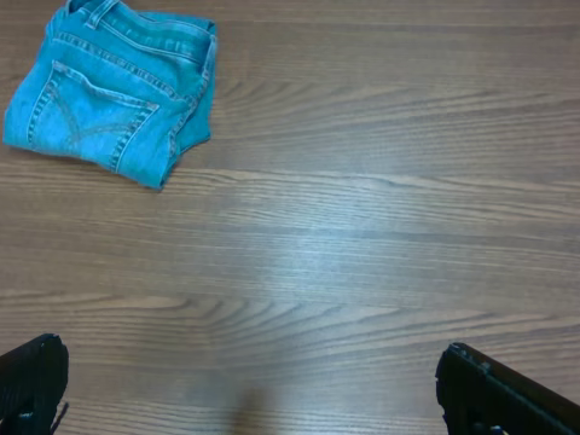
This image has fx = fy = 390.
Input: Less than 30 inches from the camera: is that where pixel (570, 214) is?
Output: yes
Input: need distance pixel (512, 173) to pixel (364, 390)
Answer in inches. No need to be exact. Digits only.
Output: 13
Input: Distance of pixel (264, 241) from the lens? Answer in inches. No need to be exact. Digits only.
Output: 19
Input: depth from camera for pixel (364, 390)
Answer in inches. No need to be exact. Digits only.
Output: 18
